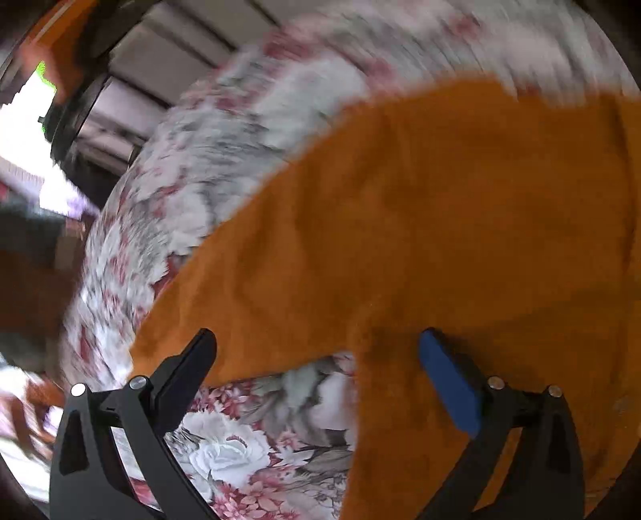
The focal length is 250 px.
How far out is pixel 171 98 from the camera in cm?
57.4

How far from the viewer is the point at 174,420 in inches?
2.54

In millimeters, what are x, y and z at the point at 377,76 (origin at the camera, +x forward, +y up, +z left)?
(134, 136, -43)

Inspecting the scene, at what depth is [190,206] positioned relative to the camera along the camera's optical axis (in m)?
0.21

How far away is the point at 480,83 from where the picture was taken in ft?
0.32

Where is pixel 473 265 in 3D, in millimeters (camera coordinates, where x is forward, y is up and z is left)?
(102, 0, -75)

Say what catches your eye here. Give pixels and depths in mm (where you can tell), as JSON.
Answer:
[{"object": "floral bedspread", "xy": [224, 160], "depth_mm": 194}, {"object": "bright window", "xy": [27, 127]}, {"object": "orange knit garment", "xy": [421, 224], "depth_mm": 115}]

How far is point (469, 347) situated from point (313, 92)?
0.658 ft

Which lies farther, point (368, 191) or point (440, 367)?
point (368, 191)

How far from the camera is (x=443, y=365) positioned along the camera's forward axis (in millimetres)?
87

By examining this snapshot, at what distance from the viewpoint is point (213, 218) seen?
0.621 feet

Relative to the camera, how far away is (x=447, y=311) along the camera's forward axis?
0.347ft

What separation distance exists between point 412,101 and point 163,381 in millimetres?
192

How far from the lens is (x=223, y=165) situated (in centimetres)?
19.4

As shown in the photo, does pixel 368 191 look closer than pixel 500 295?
No

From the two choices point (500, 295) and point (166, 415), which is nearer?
point (166, 415)

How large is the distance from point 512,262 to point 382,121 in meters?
0.11

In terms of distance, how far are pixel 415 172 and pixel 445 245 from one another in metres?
0.04
